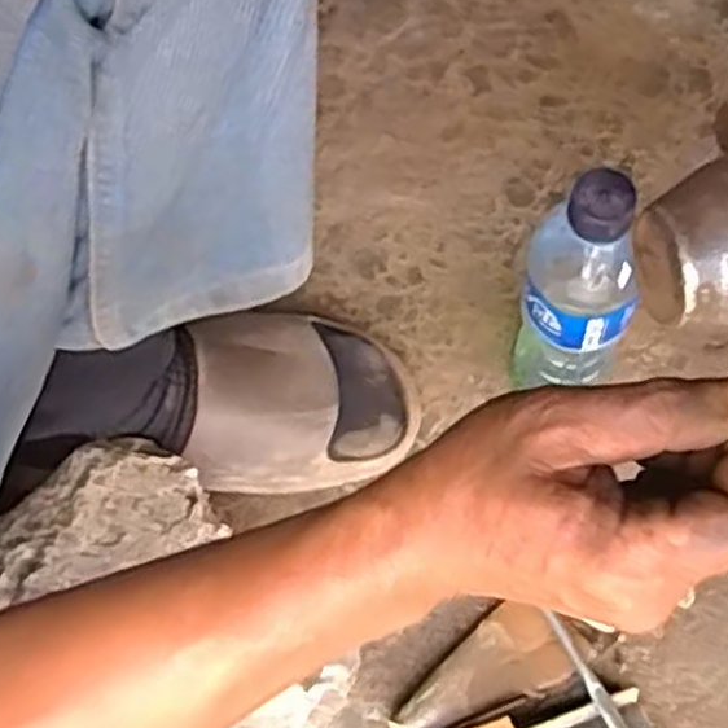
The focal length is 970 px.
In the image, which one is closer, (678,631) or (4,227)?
(4,227)

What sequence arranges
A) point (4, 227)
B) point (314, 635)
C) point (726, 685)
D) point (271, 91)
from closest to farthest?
point (314, 635) < point (4, 227) < point (271, 91) < point (726, 685)

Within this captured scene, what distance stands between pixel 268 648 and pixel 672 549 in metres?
0.136

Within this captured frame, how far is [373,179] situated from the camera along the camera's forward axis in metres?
0.765

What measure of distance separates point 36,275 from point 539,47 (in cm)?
51.3

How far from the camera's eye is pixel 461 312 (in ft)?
2.322

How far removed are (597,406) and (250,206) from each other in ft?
0.832

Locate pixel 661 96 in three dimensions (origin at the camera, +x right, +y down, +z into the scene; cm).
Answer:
(23.9, -21.3, 78.0)

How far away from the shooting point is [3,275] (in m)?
0.413

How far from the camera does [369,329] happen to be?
70.9 cm

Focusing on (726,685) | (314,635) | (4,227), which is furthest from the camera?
(726,685)

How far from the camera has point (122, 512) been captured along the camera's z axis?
0.556 metres

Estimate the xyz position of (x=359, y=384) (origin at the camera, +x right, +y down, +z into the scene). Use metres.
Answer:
(-0.002, 0.014, 0.640)

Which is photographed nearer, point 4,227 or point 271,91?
point 4,227

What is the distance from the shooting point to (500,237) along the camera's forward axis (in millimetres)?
734

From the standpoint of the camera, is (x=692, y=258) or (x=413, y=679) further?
(x=413, y=679)

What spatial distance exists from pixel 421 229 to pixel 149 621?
1.558 ft

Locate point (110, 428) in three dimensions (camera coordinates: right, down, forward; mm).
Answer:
(-145, 39, 585)

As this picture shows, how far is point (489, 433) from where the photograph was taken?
30.7cm

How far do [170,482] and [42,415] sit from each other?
83 millimetres

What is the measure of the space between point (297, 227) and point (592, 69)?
1.275ft

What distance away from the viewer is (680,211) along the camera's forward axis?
238 millimetres

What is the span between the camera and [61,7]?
1.139ft
